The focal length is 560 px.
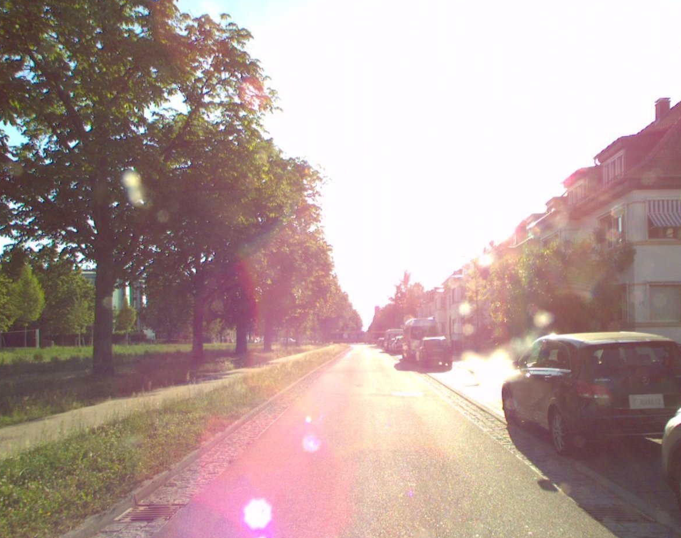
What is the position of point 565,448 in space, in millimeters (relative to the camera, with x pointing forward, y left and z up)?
(6994, -2917, -2302)

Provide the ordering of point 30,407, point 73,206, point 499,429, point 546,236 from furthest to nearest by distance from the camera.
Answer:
point 546,236 → point 73,206 → point 30,407 → point 499,429

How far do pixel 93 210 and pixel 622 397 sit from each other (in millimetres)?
14894

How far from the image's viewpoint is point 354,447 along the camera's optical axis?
24.3 ft

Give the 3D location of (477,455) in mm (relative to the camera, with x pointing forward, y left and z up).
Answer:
(6951, -1764, -2369)

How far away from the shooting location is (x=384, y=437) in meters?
8.26

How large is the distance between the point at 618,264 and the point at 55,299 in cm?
5323

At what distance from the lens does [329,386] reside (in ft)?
57.7

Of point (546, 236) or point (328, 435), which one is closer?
point (328, 435)

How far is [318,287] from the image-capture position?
46.0 m

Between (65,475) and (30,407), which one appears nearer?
(65,475)

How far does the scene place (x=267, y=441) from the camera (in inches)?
318

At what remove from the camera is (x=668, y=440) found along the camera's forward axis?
179 inches

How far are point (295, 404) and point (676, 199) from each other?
16.6m

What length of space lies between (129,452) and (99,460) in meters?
0.61

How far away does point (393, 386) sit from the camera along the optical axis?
17110 mm

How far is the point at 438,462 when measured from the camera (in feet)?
21.8

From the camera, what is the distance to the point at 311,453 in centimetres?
707

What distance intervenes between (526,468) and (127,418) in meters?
6.35

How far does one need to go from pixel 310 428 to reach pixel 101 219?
446 inches

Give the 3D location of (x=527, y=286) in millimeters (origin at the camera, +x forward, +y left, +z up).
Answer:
(22772, -7623, -775)

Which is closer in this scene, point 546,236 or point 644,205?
point 644,205

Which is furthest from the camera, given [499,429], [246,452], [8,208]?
[8,208]
